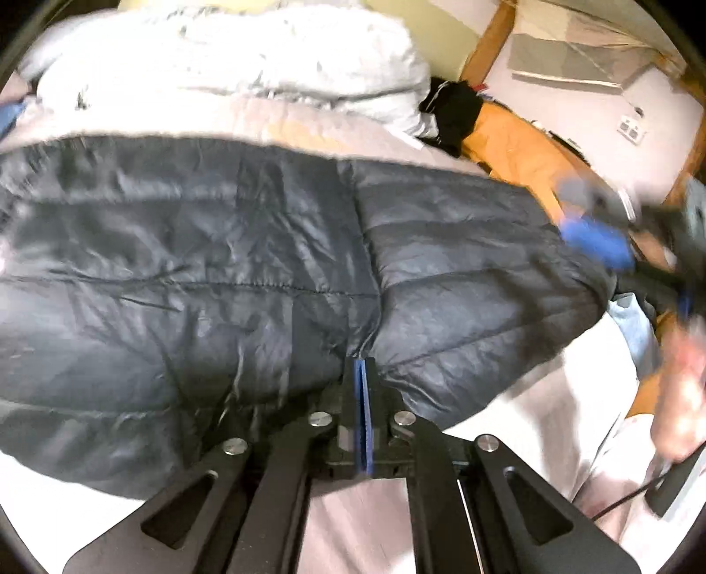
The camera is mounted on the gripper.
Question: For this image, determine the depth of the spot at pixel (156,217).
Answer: 5.2 in

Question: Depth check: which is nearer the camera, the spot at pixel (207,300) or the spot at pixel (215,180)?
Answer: The spot at pixel (207,300)

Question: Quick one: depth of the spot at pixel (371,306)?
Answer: 5.7 in

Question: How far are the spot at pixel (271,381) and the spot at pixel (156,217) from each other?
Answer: 4.8 in

